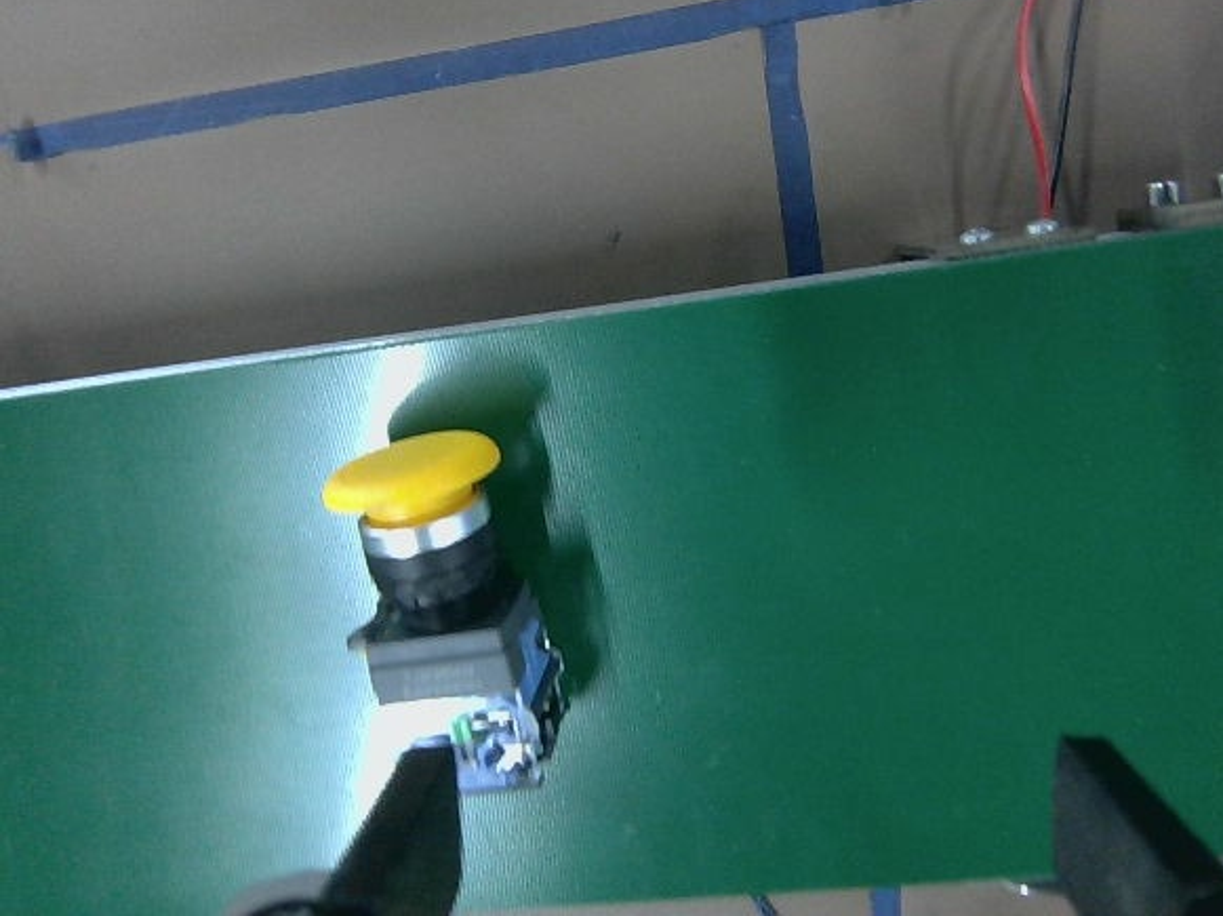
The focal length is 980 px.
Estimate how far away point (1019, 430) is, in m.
0.222
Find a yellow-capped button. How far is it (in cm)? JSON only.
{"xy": [413, 483], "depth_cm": 21.1}
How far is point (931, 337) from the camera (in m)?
0.220
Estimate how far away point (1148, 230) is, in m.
0.214
